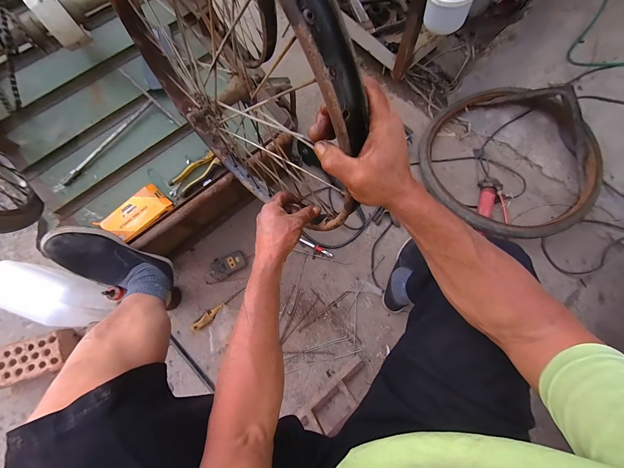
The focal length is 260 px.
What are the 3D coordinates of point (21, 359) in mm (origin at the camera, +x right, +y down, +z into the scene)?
(-817, 354, 743)

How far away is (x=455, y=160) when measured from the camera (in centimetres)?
100.2

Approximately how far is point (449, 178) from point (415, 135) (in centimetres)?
20.6

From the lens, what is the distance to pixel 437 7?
0.707 m

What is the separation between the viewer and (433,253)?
313 millimetres

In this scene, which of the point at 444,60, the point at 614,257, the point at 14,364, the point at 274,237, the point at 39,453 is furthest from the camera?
the point at 444,60

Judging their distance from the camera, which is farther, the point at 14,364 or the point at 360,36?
the point at 360,36

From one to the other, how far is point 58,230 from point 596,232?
1.529 metres

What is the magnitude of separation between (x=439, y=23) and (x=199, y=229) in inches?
37.15

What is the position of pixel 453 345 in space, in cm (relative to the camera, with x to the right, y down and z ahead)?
(22.2, 17.5, 41.3)

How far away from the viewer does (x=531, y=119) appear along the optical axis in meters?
0.973

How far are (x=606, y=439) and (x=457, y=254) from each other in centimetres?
18.0

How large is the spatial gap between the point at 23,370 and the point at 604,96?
6.971 ft

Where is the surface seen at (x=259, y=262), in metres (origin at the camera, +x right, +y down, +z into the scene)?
(-0.077, 0.042, 0.392)

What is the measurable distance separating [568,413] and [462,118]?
1056 mm

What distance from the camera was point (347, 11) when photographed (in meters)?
1.072

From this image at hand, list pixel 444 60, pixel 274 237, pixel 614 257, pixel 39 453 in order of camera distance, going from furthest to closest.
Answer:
pixel 444 60 → pixel 614 257 → pixel 274 237 → pixel 39 453

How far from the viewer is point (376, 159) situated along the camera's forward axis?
252mm

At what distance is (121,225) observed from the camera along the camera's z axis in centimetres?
61.9

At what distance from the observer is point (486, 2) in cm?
108.2

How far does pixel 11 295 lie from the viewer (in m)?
0.667

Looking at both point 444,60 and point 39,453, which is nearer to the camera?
point 39,453

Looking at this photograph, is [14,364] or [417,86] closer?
[14,364]
